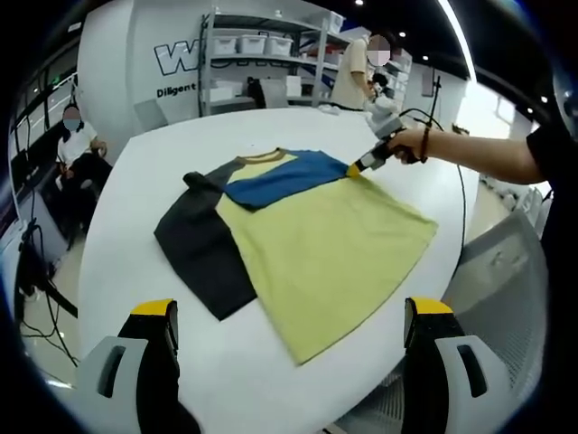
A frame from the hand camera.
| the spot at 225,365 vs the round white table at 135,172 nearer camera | spot at 225,365 |
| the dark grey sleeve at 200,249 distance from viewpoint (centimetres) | 23 |
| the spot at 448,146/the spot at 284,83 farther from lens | spot at 284,83 |
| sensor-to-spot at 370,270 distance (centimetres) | 24 |
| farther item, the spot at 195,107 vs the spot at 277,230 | spot at 195,107 |
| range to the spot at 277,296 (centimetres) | 21 |
